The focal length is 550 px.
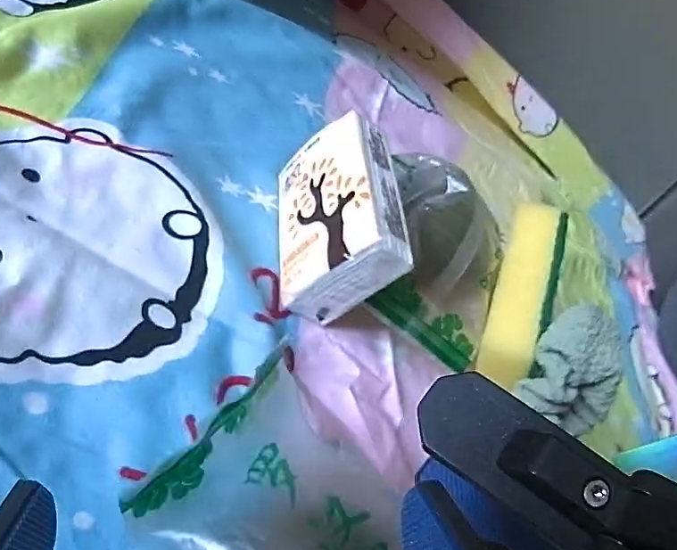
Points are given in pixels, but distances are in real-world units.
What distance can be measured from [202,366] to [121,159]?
0.09 meters

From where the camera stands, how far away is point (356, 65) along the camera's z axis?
355 mm

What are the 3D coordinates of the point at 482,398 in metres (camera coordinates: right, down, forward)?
(0.029, 0.023, 0.104)

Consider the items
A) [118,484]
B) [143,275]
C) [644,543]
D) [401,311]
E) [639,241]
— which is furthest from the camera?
[639,241]

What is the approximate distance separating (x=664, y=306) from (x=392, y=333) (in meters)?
0.58

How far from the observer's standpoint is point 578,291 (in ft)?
1.49

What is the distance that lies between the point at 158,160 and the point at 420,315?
0.12 m

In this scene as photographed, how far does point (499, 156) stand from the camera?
46.2cm

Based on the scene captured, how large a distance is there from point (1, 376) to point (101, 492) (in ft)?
0.14

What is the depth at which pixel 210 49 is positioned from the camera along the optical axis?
0.28m

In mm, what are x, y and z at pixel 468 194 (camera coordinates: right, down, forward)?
(60, -37, 246)

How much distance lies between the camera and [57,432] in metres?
0.14

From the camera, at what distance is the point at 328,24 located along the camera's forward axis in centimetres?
41.0

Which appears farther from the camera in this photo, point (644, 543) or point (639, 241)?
point (639, 241)

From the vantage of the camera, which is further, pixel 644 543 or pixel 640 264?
pixel 640 264

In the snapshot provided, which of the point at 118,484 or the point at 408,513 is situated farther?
the point at 118,484

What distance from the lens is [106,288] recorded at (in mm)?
167

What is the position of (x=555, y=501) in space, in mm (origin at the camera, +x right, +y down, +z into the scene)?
(41, 39, 88)

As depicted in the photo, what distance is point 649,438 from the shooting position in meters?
0.44

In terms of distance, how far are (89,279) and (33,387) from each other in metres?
0.04

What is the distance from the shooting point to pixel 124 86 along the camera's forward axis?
0.716ft

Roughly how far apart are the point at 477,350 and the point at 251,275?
0.348 feet

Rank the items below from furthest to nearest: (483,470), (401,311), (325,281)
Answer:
(401,311) → (325,281) → (483,470)
